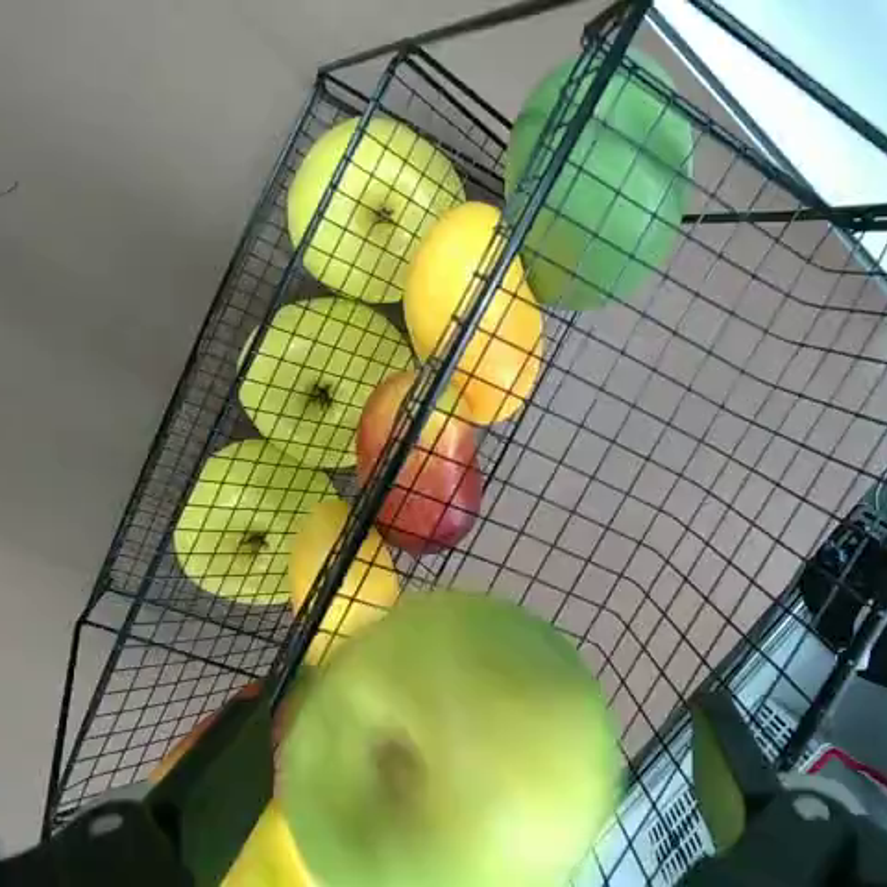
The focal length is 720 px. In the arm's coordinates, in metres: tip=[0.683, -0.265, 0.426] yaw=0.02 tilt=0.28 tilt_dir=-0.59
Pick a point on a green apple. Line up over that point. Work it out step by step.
Green apple: pixel (451, 747)
Where the gripper would land: (488, 697)
Offset right in the picture ≈ -0.010 m
Offset up in the picture ≈ -0.003 m
Picture right, in the arm's axes = (cos(yaw), sin(yaw)) = (cos(0.02), sin(0.02)) = (1.000, 0.020)
Picture up, in the arm's axes = (-sin(yaw), cos(yaw)) = (-0.020, 1.000)
Move = offset right × picture right + offset up × picture up = -0.010 × (1.000, 0.020) + (-0.003) × (-0.020, 1.000) = (-0.010, -0.003) m
Target = tip + move = (0.683, -0.265) + (-0.010, -0.003) = (0.673, -0.268) m
Length of the move = √((-0.010)² + (-0.003)²) = 0.010 m
Lined up before the move (within 0.02 m)? 0.010 < 0.02, so yes
